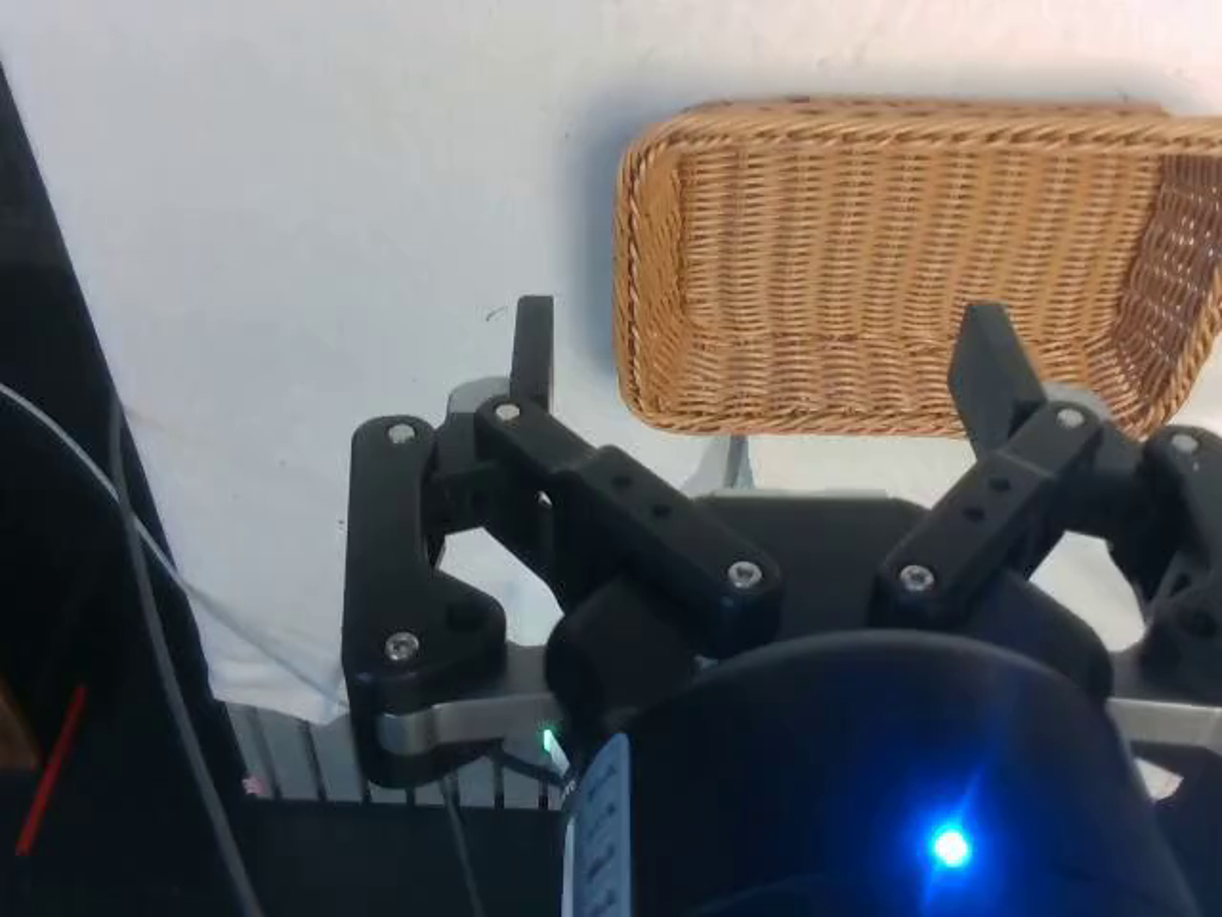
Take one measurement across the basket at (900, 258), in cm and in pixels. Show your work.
Physical size: about 18.0 cm
Opposite edges: (918, 100), (918, 434)
Apparent size = 434 - 100 = 334 px
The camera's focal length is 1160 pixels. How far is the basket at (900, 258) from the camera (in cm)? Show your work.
Depth = focal length * physical size / apparent size = 1160 * 18.0 / 334 = 62.5 cm
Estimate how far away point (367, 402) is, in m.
0.71
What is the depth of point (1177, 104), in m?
0.56
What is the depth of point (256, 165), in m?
0.60
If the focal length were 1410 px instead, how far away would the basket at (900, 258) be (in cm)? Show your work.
Depth = focal length * physical size / apparent size = 1410 * 18.0 / 334 = 76.0 cm
